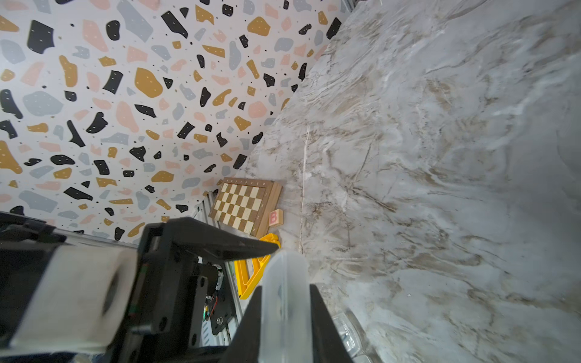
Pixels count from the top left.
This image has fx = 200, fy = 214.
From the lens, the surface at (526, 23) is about twenty-seven centimetres away.
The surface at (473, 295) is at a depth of twenty-one centimetres.
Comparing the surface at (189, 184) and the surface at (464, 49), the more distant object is the surface at (189, 184).
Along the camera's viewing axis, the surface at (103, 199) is sixty centimetres out.
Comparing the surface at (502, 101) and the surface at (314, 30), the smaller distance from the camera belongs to the surface at (502, 101).
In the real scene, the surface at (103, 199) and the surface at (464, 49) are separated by ninety centimetres, point to point.
